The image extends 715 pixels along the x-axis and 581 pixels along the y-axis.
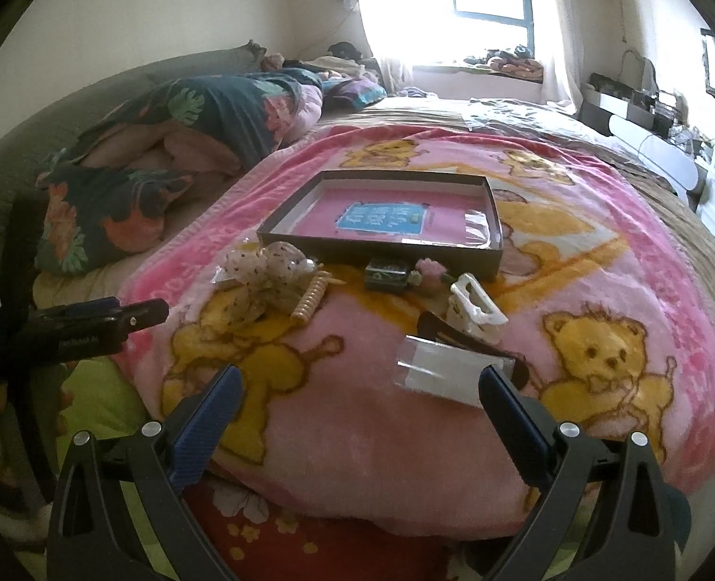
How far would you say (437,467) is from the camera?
179 mm

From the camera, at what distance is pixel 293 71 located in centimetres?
97.6

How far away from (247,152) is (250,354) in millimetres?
541

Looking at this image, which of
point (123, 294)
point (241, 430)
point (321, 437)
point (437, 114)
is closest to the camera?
point (321, 437)

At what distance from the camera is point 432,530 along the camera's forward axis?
6.75 inches

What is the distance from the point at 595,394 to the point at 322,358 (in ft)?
0.83

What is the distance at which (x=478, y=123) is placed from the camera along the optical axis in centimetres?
86.9

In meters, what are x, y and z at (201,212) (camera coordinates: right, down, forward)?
(-0.366, -0.181, 0.594)

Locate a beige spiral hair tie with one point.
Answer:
(310, 300)

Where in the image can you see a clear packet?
[439, 367]

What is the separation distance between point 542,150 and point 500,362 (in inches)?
29.27

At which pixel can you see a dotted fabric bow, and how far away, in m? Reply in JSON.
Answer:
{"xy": [265, 273], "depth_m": 0.292}

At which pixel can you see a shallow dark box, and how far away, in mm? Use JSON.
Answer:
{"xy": [382, 249], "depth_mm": 315}

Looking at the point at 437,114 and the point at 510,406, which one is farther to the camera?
the point at 437,114

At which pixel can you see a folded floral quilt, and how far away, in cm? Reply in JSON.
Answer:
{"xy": [174, 137], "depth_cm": 55.8}

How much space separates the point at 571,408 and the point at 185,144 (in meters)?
0.86

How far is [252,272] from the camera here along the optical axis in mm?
287

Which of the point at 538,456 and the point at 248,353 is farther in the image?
the point at 248,353

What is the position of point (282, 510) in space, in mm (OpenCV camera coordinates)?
(-87, 251, 255)

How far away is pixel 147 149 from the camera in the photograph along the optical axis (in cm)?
55.6

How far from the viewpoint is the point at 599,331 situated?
8.67 inches

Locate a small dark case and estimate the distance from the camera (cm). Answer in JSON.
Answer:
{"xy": [385, 273], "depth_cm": 29.1}

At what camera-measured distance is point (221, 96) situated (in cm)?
50.4
